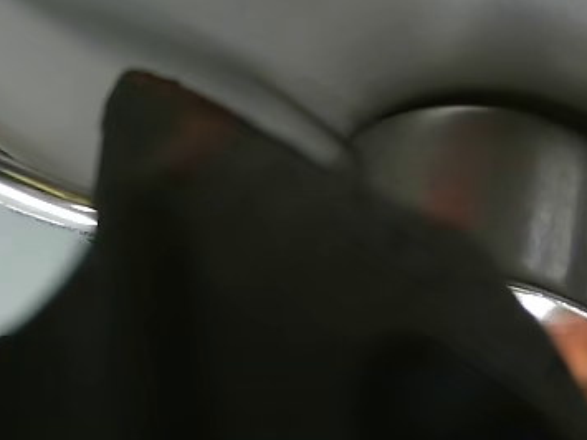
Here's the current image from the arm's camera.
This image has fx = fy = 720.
The z-distance from the camera to the surface at [75, 62] is 39.0cm.
The surface at [566, 10] lies at a distance from the surface at [318, 57] of about 12.2cm.
The direct distance between the surface at [572, 73] and the surface at [5, 286] works out to 42.6cm.
The surface at [75, 62] and the surface at [521, 255] sit about 27.2cm from each other.
The surface at [566, 10] is at a depth of 25.5cm.
The distance between the camera and the surface at [521, 255] comes out to 24.9cm.
Seen from the camera, the surface at [5, 286] lies at a depth of 51.2cm.
The surface at [572, 73] has a depth from the camera of 28.2cm.
